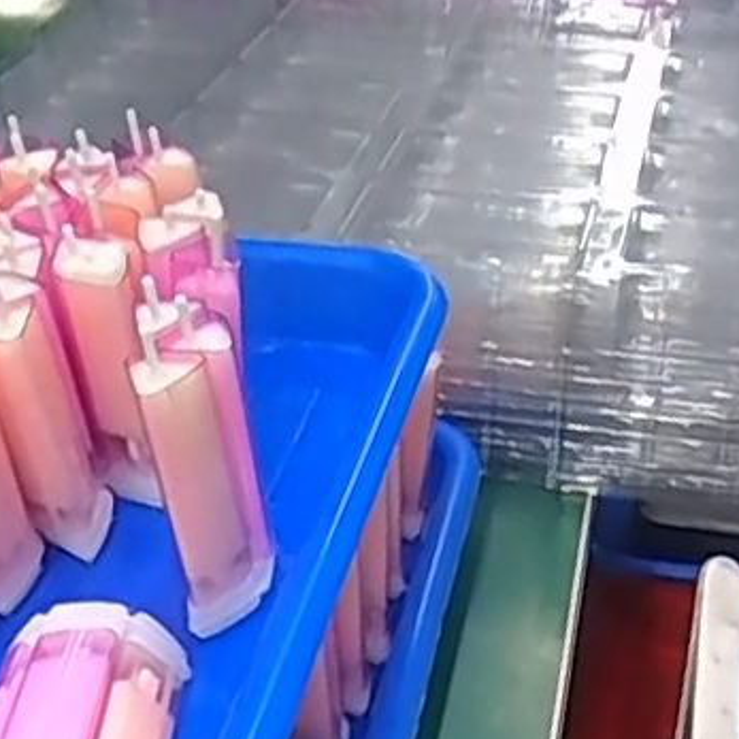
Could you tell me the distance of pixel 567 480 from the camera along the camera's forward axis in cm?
43.8

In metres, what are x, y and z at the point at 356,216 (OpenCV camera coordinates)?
(-0.005, -0.060, 0.473)

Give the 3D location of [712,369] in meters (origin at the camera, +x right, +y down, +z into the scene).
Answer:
(0.114, 0.000, 0.401)

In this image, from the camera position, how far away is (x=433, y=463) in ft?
1.373

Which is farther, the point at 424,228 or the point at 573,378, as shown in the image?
the point at 424,228

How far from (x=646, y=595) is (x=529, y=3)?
39.1 cm

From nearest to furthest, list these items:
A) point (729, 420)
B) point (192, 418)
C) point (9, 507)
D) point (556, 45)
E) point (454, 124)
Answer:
point (192, 418) → point (9, 507) → point (729, 420) → point (454, 124) → point (556, 45)

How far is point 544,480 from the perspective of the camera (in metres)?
0.441

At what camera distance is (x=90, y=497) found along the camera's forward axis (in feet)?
0.987

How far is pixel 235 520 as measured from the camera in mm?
272

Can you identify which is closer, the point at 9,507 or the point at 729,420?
the point at 9,507

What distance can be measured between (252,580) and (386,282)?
0.116 metres

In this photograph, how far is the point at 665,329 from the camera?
405 mm

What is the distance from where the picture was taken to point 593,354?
406mm

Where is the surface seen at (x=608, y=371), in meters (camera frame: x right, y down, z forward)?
(0.080, 0.001, 0.407)

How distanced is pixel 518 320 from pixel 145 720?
0.713 ft

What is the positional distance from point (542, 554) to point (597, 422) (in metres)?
0.057

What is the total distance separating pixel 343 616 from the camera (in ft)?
1.112

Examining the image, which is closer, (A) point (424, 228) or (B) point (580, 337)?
(B) point (580, 337)

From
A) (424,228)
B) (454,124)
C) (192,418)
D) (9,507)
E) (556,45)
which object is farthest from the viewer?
(556,45)

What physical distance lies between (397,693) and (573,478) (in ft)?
0.410

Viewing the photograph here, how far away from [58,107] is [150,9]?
0.397 feet

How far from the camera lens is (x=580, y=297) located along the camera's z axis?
405 millimetres
